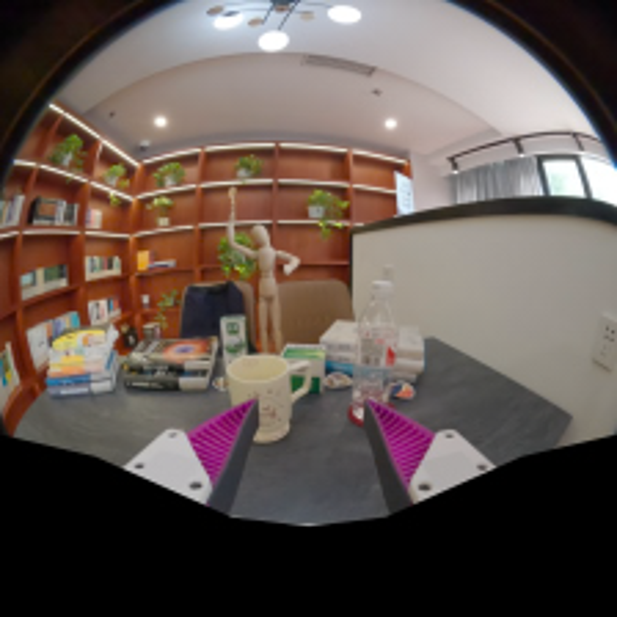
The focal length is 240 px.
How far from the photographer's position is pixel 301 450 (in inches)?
11.83

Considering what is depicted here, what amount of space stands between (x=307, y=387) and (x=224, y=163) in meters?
2.65

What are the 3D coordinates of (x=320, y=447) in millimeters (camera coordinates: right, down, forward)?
(17, 202, 306)

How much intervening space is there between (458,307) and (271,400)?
0.59 meters

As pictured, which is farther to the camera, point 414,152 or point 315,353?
point 414,152

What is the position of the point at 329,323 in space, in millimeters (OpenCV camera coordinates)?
(95, 77, 1163)

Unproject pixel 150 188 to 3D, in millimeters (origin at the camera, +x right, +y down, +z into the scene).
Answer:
(-1844, -1377, 2062)

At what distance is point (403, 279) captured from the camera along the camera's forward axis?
90.1 cm

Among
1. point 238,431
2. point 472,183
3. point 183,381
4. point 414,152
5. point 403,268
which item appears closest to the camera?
point 238,431

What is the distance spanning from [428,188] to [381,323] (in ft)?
9.58

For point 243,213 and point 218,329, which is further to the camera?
point 243,213

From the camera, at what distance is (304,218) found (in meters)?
2.44

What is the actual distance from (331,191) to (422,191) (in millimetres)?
1126

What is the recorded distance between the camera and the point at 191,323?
104.4cm

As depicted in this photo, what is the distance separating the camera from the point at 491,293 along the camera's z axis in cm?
47.7

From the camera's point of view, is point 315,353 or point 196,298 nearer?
point 315,353

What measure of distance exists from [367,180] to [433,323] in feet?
7.68

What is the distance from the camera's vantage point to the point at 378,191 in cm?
244.6

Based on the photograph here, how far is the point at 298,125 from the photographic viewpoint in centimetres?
191.2

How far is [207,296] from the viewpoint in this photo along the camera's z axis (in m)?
1.08

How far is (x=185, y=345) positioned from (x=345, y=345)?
394mm

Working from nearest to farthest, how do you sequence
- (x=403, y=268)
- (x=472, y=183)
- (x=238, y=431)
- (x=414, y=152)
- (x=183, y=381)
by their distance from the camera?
(x=238, y=431), (x=183, y=381), (x=403, y=268), (x=472, y=183), (x=414, y=152)

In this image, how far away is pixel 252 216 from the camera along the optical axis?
2.34 m
